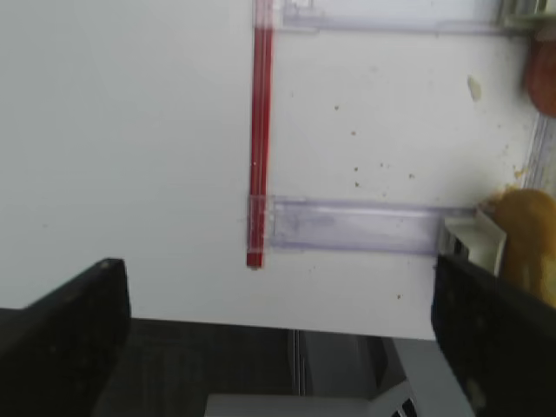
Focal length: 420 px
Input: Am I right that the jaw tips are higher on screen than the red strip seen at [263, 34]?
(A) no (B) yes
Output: A
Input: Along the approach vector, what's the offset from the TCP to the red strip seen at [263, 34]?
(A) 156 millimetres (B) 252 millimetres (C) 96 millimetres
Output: A
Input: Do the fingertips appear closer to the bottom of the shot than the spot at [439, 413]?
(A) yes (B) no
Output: B
